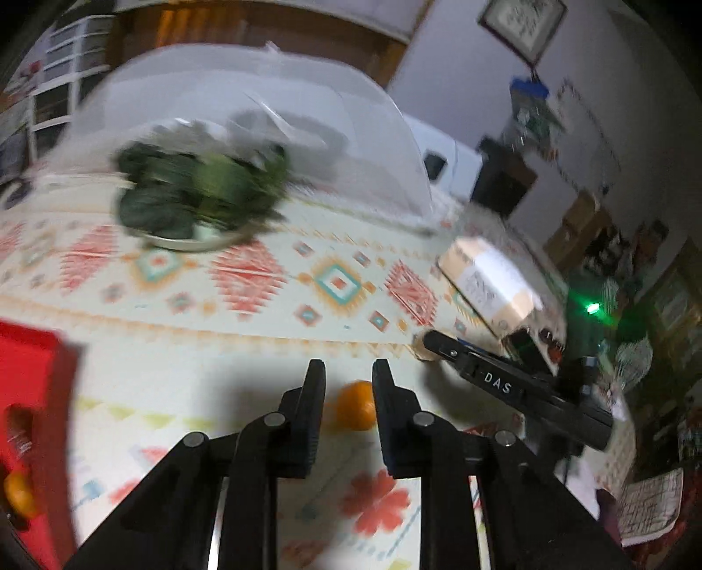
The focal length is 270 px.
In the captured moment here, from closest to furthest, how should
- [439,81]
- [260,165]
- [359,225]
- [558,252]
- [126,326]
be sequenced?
1. [126,326]
2. [260,165]
3. [359,225]
4. [439,81]
5. [558,252]

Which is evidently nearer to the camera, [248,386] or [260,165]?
[248,386]

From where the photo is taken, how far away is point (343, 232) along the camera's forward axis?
338mm

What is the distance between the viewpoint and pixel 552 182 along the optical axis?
156.0 centimetres

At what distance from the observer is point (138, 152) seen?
0.642ft

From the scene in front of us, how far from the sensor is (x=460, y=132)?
4.059 ft

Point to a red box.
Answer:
(31, 417)

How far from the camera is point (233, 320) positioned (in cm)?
20.4

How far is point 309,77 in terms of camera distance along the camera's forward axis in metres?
0.318

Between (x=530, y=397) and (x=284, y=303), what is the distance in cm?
20.5

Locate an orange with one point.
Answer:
(356, 406)

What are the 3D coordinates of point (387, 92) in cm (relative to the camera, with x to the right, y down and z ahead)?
(18.7, -100.7, 103.3)

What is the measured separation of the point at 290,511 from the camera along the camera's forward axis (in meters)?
0.128

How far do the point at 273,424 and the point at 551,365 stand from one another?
1.445 ft

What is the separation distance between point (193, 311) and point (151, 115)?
38.7 cm

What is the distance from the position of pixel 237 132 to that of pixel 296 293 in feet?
0.794

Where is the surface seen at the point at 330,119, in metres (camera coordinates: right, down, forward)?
(-0.029, -0.278, 0.353)

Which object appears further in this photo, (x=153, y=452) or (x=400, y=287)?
(x=400, y=287)

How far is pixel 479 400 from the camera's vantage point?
241mm
